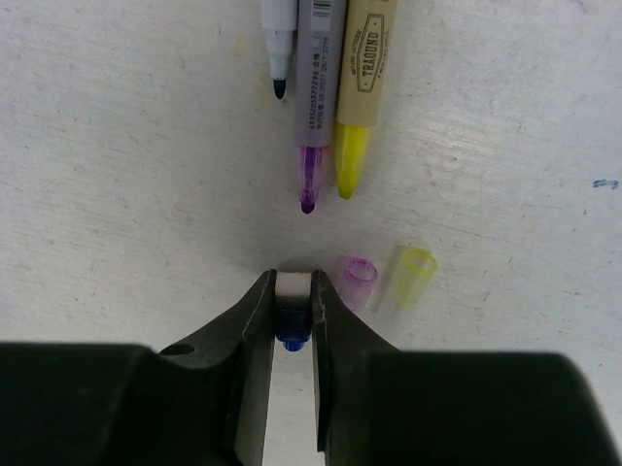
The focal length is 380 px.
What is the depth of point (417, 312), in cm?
15.3
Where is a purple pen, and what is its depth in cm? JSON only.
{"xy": [321, 16], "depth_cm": 8.7}
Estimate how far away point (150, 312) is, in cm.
17.5
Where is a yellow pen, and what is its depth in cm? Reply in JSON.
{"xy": [370, 16], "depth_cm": 8.5}
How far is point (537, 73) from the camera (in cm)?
9.6
